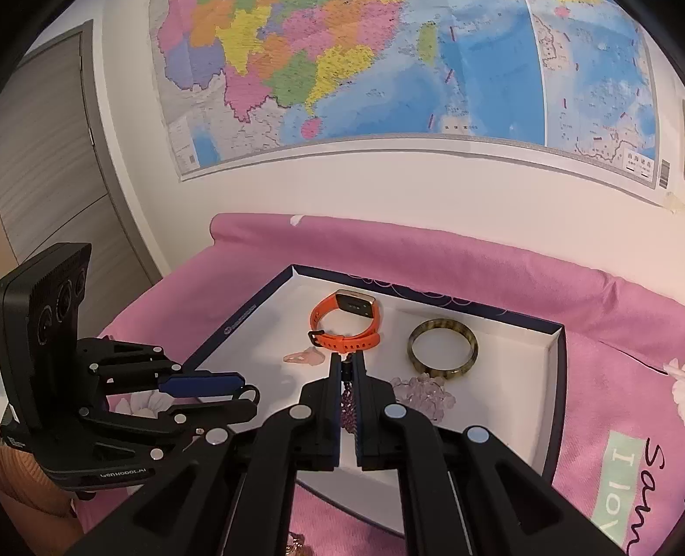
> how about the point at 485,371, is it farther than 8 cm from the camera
yes
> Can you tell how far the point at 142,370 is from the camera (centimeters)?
13.2 cm
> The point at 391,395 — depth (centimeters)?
8.9 cm
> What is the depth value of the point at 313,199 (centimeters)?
38.7 cm
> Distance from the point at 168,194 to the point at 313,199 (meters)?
0.665 m
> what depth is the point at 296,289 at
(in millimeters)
322 mm
